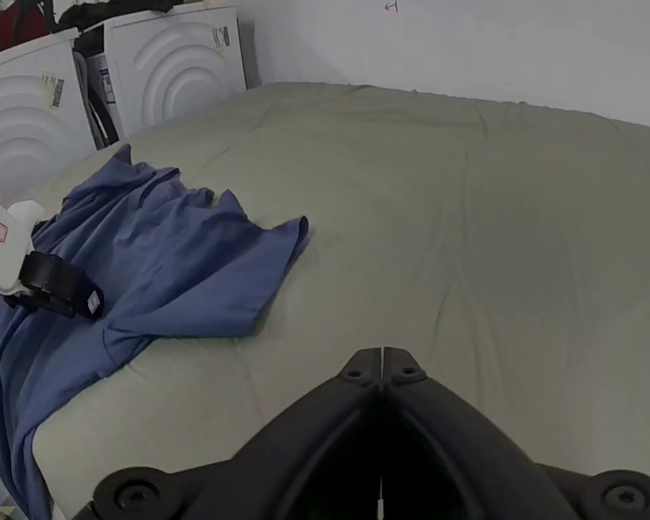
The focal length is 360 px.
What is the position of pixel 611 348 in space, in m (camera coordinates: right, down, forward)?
(0.228, 0.084, 0.224)

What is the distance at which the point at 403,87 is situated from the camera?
1.083 metres

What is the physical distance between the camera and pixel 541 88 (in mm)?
827

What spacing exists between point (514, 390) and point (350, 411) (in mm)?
200

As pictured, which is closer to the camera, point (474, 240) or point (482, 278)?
point (482, 278)

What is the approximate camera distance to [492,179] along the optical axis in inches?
18.11

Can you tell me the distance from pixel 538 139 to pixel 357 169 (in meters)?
0.369

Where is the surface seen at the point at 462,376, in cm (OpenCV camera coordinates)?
(9.8, 8.9, 24.3)

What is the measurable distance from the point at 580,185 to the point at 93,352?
0.637 m

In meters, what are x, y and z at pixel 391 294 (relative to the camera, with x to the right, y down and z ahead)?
(0.060, 0.032, 0.321)

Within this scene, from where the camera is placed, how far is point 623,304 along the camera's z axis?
0.821 ft

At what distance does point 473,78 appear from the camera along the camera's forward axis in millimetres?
931

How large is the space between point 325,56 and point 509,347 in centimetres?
125.4

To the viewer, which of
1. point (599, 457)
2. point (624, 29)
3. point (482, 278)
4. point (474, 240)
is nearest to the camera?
point (599, 457)

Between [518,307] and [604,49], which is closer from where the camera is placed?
[518,307]

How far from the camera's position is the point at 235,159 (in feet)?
2.031

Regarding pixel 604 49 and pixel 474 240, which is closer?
pixel 474 240

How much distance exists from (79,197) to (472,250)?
22.74 inches

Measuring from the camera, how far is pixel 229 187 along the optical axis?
531mm

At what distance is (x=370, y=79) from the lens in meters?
1.138

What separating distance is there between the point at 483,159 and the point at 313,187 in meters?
0.278

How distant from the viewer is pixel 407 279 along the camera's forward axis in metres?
0.332

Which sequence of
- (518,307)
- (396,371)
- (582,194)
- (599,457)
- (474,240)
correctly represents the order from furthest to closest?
(582,194) > (474,240) > (518,307) > (599,457) > (396,371)
